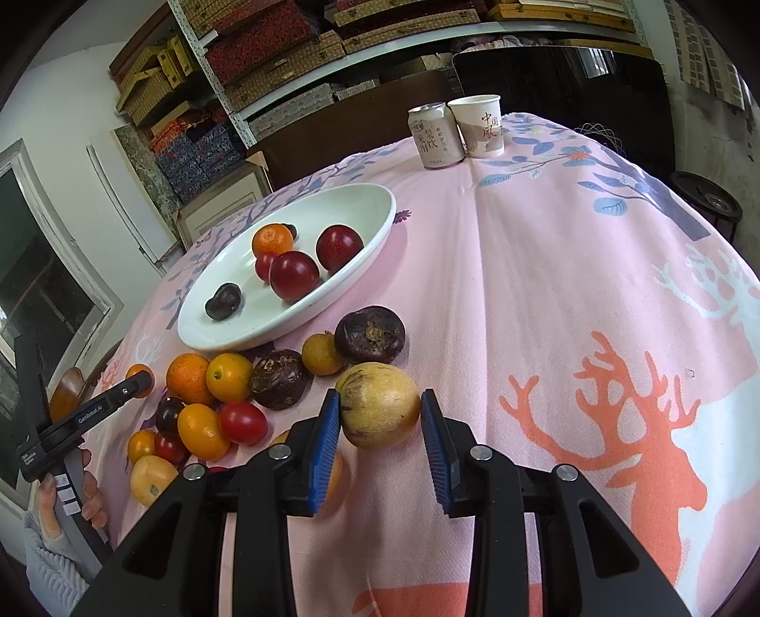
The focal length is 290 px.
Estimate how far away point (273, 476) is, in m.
0.065
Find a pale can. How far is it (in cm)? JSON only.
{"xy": [431, 123], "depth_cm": 30.7}
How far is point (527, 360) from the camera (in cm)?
13.2
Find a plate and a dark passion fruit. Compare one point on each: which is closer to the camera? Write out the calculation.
Plate: pixel (365, 209), depth ≈ 29.2 cm
Dark passion fruit: pixel (370, 335), depth ≈ 16.0 cm
Comparison: 16.0 < 29.2
Closer: dark passion fruit
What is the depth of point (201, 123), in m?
1.066
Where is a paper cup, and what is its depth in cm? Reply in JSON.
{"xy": [479, 114], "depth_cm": 27.9}
